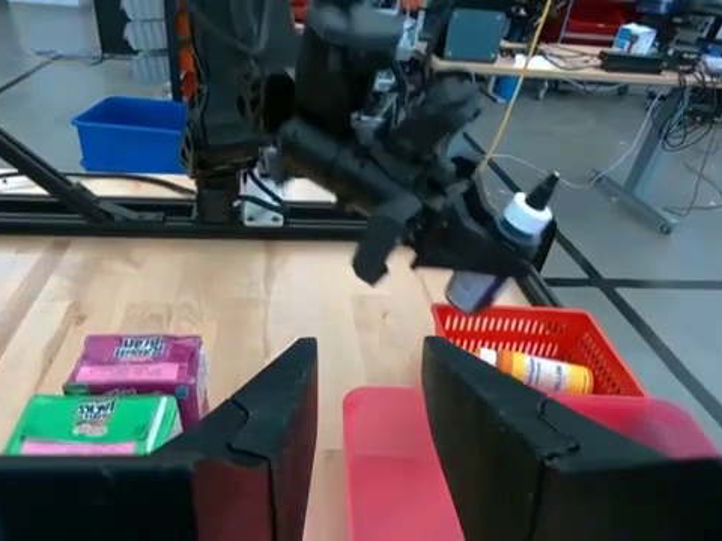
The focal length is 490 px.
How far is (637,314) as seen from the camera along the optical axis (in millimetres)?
1987

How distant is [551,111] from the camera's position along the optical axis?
4.128 m

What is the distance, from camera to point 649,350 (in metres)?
1.816

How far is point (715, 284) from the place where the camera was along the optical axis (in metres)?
2.240

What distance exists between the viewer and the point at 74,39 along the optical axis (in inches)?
165.73

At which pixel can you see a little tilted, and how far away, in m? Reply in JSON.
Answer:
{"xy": [527, 209], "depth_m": 0.344}

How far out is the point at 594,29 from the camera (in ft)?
12.611

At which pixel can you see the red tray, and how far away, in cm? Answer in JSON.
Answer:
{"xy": [543, 338], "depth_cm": 47.7}

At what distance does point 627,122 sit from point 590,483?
4.735 metres

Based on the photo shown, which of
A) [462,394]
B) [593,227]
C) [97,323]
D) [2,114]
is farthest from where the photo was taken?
[2,114]

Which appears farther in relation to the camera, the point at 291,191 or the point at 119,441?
the point at 291,191

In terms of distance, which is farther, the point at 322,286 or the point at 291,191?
the point at 291,191

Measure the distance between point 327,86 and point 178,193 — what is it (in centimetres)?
42.7

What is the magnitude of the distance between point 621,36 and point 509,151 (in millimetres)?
1059

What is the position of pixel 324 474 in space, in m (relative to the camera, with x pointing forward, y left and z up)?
(0.360, 0.028, -0.151)

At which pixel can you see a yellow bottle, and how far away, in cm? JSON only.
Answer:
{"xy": [531, 368], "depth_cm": 43.0}

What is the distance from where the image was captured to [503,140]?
11.419ft

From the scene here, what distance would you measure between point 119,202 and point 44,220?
0.090m

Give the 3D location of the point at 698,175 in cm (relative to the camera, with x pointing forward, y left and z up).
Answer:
(328.2, -214.2, 60.9)

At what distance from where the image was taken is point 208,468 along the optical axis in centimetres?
3.6
